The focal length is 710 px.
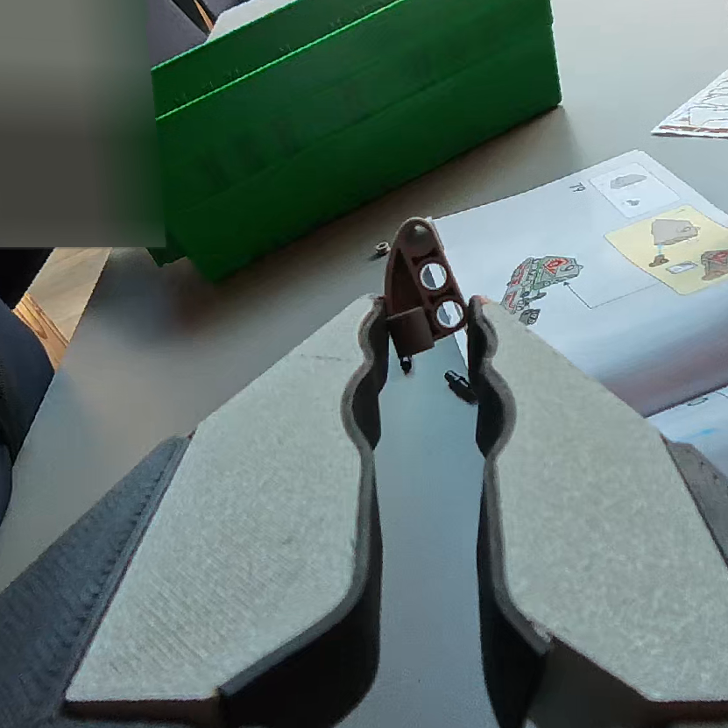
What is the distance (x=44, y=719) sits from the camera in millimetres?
65

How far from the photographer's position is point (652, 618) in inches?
2.71

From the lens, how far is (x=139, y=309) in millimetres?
476

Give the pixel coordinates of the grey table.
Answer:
(627, 2)

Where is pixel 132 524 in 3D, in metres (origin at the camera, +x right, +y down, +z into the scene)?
(-0.026, 0.018, 0.084)

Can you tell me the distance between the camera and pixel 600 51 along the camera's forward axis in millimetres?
521

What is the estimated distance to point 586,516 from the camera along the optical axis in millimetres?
81

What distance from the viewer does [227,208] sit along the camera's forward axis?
1.408 feet

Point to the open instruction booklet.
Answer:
(637, 284)

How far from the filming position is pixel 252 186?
0.423 meters

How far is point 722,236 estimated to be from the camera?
0.897 ft
